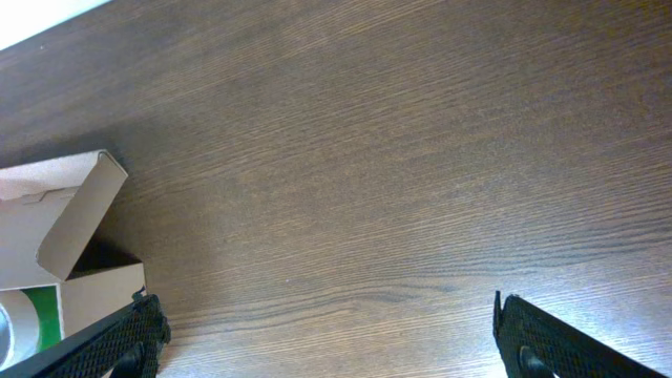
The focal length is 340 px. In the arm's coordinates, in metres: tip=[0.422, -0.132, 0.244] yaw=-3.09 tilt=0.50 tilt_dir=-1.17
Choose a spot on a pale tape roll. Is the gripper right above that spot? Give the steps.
Pale tape roll: at (19, 321)
Spot straight below the gripper: (381, 233)
Offset right in the image ≈ -0.360 m
Offset up in the image ≈ -0.094 m
Image right, in the arm's axes = (cos(yaw), sin(yaw)) = (cos(-3.09), sin(-3.09)) = (-0.999, -0.052)
Image up, in the arm's axes = (-sin(yaw), cos(yaw)) = (0.052, -0.999)
Move = offset right × image right + offset up × image up = -0.360 × (-0.999, -0.052) + (-0.094) × (0.052, -0.999) = (0.355, 0.113) m
Goal = tip + move = (0.422, -0.132) + (0.355, 0.113) = (0.777, -0.019) m
Length of the move = √(0.355² + 0.113²) = 0.373 m
Lined up (within 0.02 m)? 0.373 ≥ 0.02, so no
